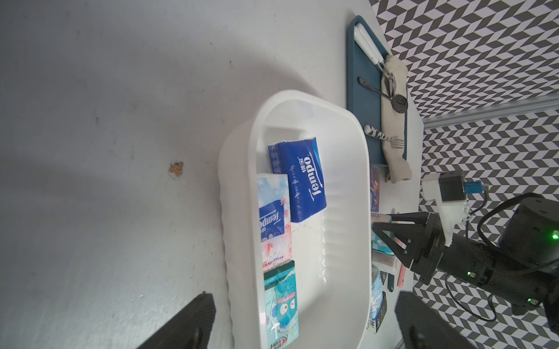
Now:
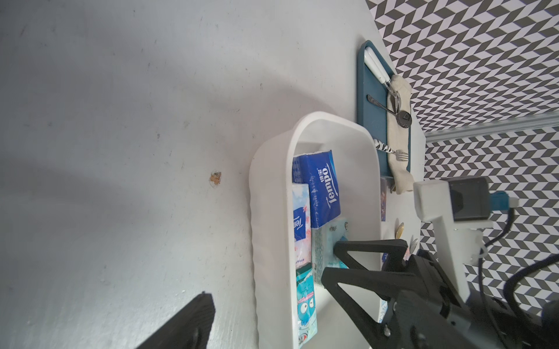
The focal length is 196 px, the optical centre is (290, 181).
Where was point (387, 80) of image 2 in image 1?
[380, 61]
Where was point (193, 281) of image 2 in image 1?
[153, 284]
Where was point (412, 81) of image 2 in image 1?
[409, 63]
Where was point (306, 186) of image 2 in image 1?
[284, 176]
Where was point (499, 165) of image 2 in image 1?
[499, 151]
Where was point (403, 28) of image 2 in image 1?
[398, 3]
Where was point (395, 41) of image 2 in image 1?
[390, 18]
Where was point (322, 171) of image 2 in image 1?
[304, 160]
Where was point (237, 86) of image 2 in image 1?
[200, 63]
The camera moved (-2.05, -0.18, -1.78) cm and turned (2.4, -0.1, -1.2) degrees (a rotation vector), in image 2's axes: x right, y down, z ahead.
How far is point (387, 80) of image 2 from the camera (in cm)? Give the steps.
Match in image 1: (380, 61)
Lens distortion: small, but non-square pixels can throw off triangulation
Depth by eye: about 38.5 cm
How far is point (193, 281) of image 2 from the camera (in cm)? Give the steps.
Match in image 1: (153, 284)
Lens distortion: small, but non-square pixels can throw off triangulation
Depth by eye: about 14.4 cm
